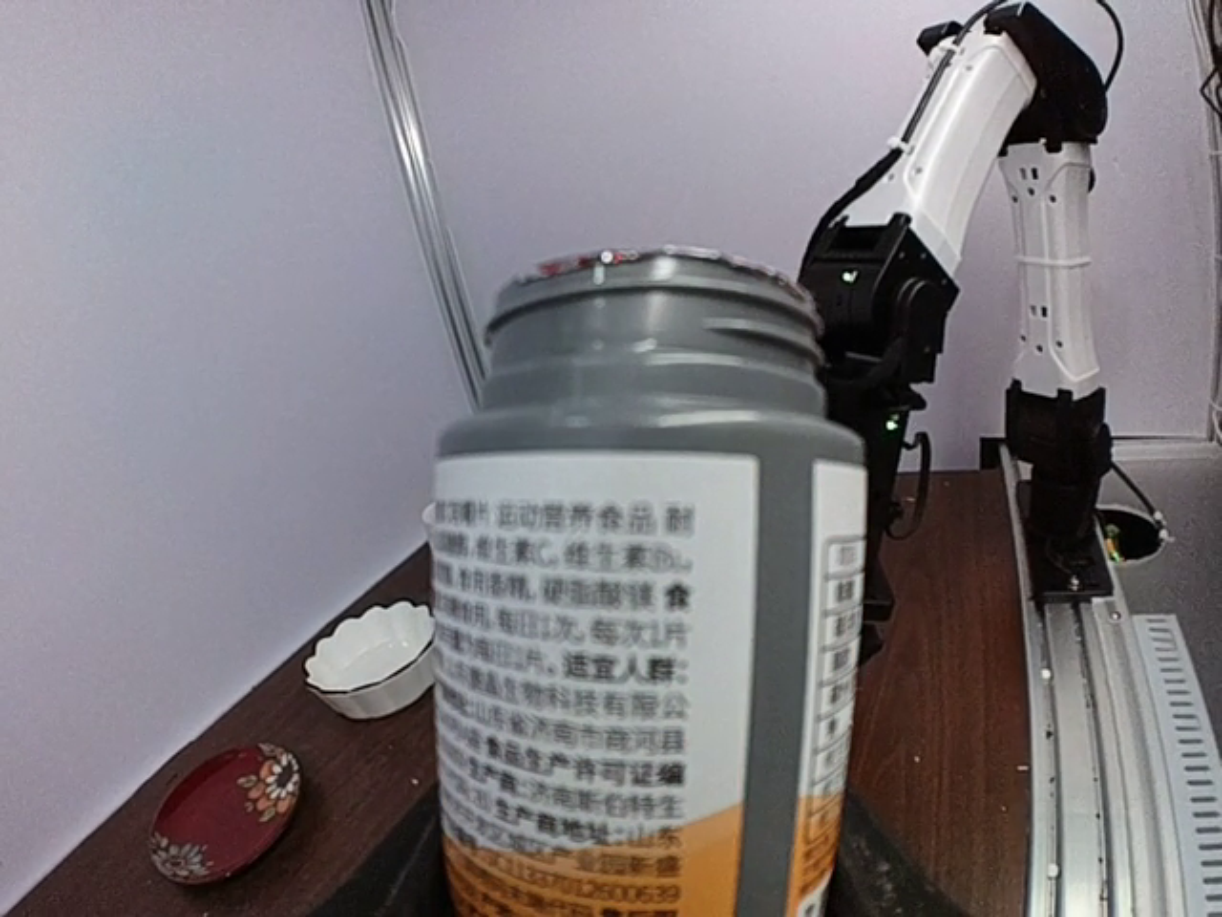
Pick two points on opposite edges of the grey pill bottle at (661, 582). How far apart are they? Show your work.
Actual size ≈ 4.4 cm
Opposite edges: (434, 580), (861, 584)
Apparent size = √((861 - 434)² + (584 - 580)²) = 427 px
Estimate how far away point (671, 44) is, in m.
0.646
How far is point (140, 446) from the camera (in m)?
0.528
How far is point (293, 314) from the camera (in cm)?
70.0
